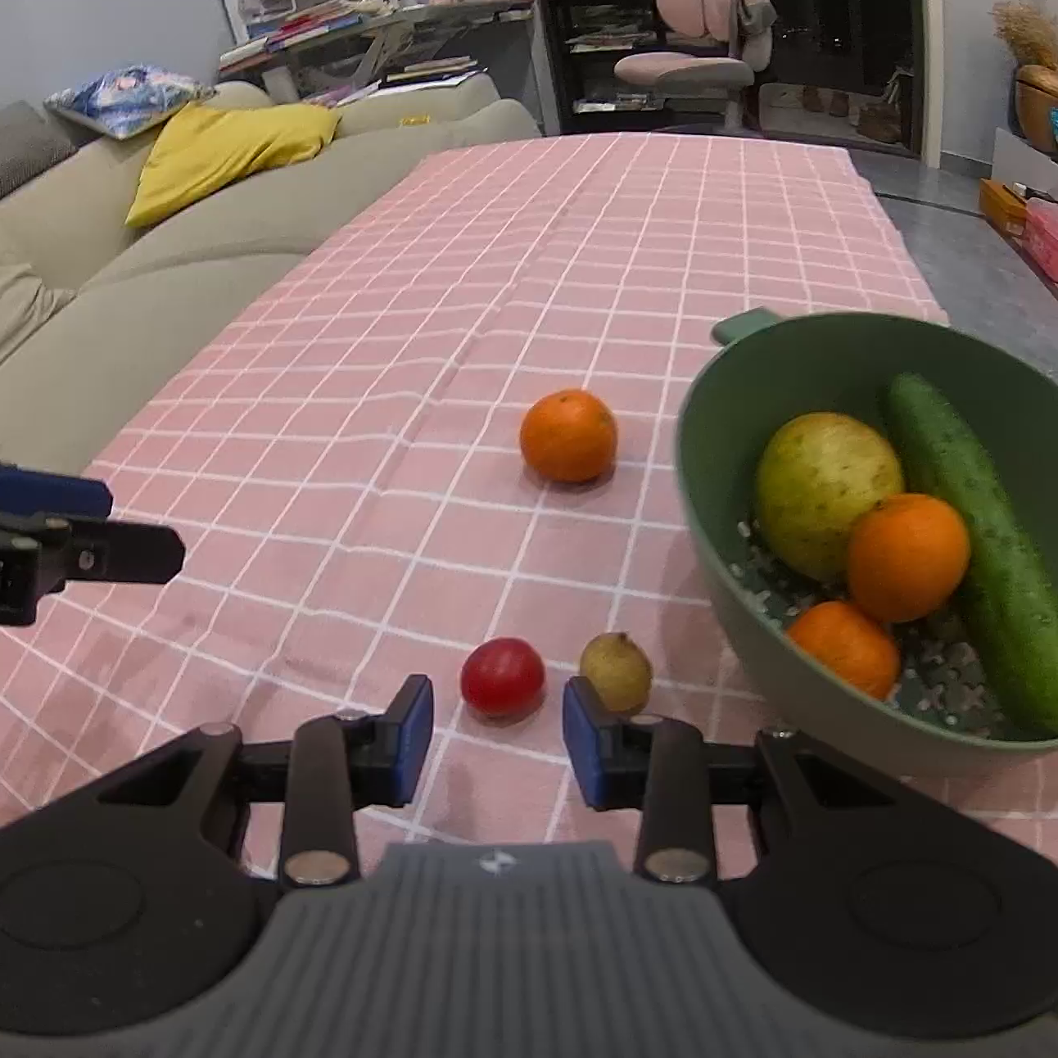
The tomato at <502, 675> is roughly 3.1 cm across.
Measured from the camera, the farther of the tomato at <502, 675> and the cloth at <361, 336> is the cloth.
